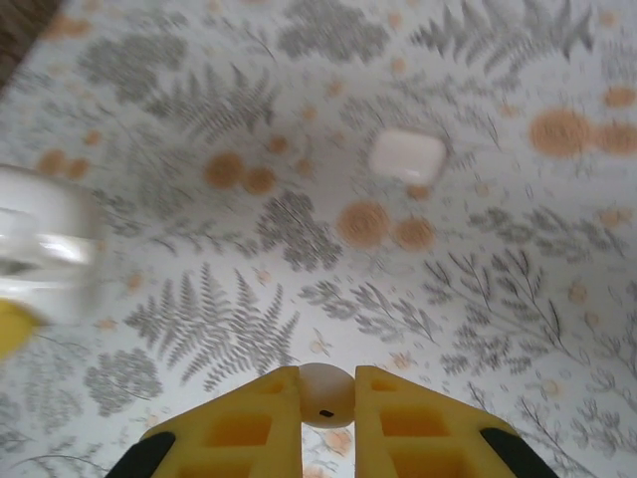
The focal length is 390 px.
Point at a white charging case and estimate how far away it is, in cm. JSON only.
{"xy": [52, 229], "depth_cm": 10.4}
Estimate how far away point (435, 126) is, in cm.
33.6
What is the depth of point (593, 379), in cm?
24.9
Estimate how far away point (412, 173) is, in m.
0.309
